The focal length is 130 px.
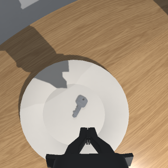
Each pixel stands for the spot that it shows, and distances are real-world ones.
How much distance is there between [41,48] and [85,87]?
12.7 centimetres

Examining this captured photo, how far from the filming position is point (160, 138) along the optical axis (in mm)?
245

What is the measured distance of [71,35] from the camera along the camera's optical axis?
27.7 cm

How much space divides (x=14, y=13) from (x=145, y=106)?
62.6cm

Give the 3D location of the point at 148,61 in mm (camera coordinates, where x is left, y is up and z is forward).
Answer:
(-146, 50, 271)

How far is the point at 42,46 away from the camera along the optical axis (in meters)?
0.272

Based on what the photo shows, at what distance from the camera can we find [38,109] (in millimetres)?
244

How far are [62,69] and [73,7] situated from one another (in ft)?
0.559

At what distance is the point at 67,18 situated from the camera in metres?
0.285

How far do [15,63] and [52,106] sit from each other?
0.427ft

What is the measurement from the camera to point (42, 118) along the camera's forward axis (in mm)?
244

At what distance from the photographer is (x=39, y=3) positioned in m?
0.523

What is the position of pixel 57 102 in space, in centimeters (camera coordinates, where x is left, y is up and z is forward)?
(5.1, -3.7, 25.0)

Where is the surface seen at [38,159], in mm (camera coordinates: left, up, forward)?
(94, -160, 234)

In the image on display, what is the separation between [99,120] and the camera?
0.808 ft

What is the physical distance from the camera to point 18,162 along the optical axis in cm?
23.1

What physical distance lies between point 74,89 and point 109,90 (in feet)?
0.219
